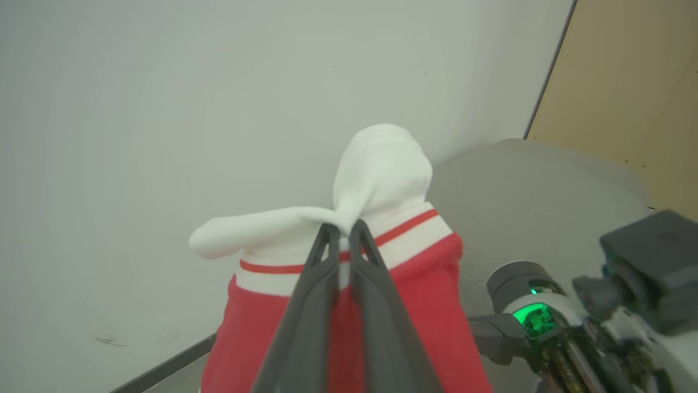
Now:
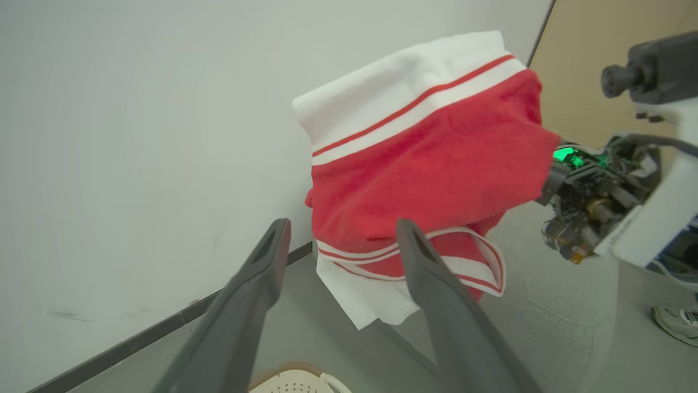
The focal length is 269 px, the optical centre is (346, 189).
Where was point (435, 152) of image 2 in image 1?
moved
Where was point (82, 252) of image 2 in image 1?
[124, 283]
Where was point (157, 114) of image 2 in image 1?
[194, 156]
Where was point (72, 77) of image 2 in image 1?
[121, 128]
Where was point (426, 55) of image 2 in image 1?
moved
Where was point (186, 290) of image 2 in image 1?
[216, 315]
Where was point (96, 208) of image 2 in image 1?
[138, 242]
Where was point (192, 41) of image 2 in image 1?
[225, 89]
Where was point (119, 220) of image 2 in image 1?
[158, 252]
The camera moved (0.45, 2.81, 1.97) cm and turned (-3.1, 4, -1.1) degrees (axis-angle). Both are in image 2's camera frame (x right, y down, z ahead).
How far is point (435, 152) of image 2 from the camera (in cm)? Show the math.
Same point in image 1: it moved, so can't triangulate
Estimated depth: about 15.0 cm
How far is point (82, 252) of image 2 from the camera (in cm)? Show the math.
Same point in image 1: (124, 283)
Lens distortion: too large to triangulate
Estimated depth: about 39.0 cm
